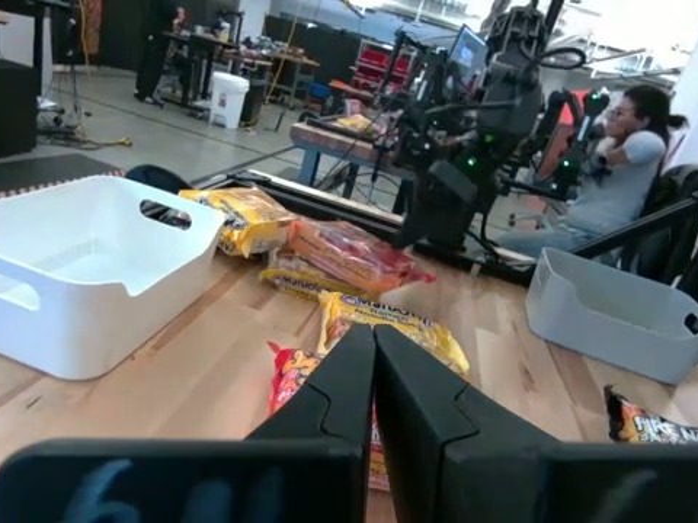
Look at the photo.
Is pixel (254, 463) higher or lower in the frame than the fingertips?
lower
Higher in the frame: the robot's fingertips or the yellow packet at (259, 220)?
the yellow packet at (259, 220)
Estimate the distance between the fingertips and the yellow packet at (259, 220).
43.1cm
